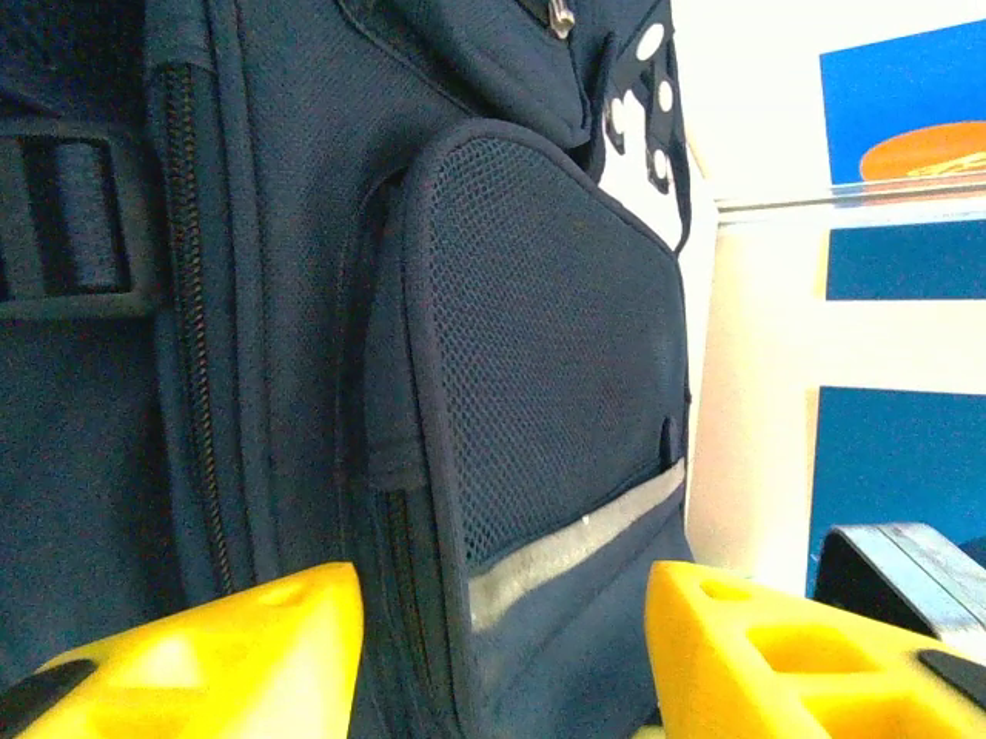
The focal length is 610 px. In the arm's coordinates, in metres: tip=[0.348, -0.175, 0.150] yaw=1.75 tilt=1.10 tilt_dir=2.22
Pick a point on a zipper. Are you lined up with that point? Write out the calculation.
Zipper: at (179, 91)
Where the gripper would land if lowered vertically: (411, 573)
Gap right in the image ≈ -0.022 m
Gap up in the image ≈ 0.079 m
Image right, in the arm's axes = (cos(yaw), sin(yaw)) = (cos(1.75), sin(1.75)) = (-0.178, 0.984)
Image up, in the arm's axes = (-sin(yaw), cos(yaw)) = (-0.984, -0.178)
Move = gap right * image right + gap up * image up = -0.022 * (-0.178, 0.984) + 0.079 * (-0.984, -0.178) = (-0.074, -0.036) m
Target = tip + move = (0.348, -0.175) + (-0.074, -0.036) = (0.274, -0.211) m
Distance to move = sqrt((-0.074)^2 + (-0.036)^2) = 0.082 m
Lined up (within 0.02 m)? 0.082 >= 0.02, so no
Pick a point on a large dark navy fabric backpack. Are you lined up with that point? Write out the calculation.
Large dark navy fabric backpack: at (333, 308)
Where the gripper would land if lowered vertically: (411, 573)
Gap right in the image ≈ 0.004 m
Gap up in the image ≈ 0.046 m
Image right, in the arm's axes = (cos(yaw), sin(yaw)) = (cos(1.75), sin(1.75)) = (-0.178, 0.984)
Image up, in the arm's axes = (-sin(yaw), cos(yaw)) = (-0.984, -0.178)
Move = gap right * image right + gap up * image up = 0.004 * (-0.178, 0.984) + 0.046 * (-0.984, -0.178) = (-0.046, -0.004) m
Target = tip + move = (0.348, -0.175) + (-0.046, -0.004) = (0.302, -0.179) m
Distance to move = sqrt((-0.046)^2 + (-0.004)^2) = 0.046 m
Lined up (within 0.02 m)? 0.046 >= 0.02, so no
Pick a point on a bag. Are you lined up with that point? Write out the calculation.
Bag: at (241, 88)
Where the gripper would land if lowered vertically: (411, 573)
Gap right in the image ≈ -0.015 m
Gap up in the image ≈ 0.081 m
Image right, in the arm's axes = (cos(yaw), sin(yaw)) = (cos(1.75), sin(1.75)) = (-0.178, 0.984)
Image up, in the arm's axes = (-sin(yaw), cos(yaw)) = (-0.984, -0.178)
Move = gap right * image right + gap up * image up = -0.015 * (-0.178, 0.984) + 0.081 * (-0.984, -0.178) = (-0.077, -0.029) m
Target = tip + move = (0.348, -0.175) + (-0.077, -0.029) = (0.271, -0.204) m
Distance to move = sqrt((-0.077)^2 + (-0.029)^2) = 0.082 m
Lined up (within 0.02 m)? 0.082 >= 0.02, so no
